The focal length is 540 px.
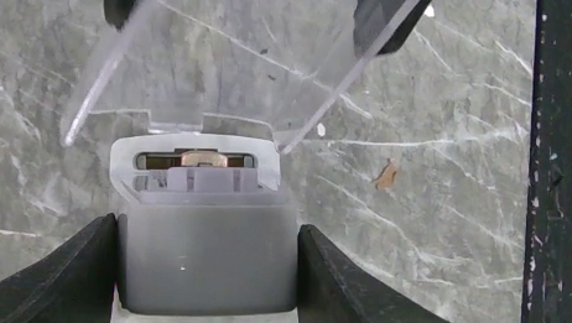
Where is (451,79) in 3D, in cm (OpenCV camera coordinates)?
(10.3, -5.1, 35.0)

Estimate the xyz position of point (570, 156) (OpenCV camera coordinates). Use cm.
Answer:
(17.8, -0.3, 35.4)

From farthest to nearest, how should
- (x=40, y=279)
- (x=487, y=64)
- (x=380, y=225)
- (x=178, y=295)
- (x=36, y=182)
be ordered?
(x=487, y=64) → (x=380, y=225) → (x=36, y=182) → (x=178, y=295) → (x=40, y=279)

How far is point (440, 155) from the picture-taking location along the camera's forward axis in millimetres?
341

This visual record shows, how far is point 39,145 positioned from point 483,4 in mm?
293

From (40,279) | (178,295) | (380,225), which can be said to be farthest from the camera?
(380,225)

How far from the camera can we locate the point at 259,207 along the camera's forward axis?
0.403ft

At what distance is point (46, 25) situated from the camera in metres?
0.313

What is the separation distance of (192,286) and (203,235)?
0.45 inches

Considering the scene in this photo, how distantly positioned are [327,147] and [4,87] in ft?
0.648

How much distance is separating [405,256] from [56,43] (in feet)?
0.810

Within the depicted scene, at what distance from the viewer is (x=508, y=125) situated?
35.1 centimetres

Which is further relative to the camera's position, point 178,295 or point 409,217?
point 409,217

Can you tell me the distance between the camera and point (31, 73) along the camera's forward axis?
307 millimetres

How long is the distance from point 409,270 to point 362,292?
0.242m

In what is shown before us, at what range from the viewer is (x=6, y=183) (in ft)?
0.971

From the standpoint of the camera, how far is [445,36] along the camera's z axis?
0.353 metres

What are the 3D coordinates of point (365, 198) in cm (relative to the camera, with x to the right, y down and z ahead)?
(4.7, 2.3, 33.0)

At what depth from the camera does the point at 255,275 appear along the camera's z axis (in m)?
0.121

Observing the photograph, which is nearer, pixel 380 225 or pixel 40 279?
pixel 40 279

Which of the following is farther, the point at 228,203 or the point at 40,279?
the point at 228,203

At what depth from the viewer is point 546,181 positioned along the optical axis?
0.349 metres
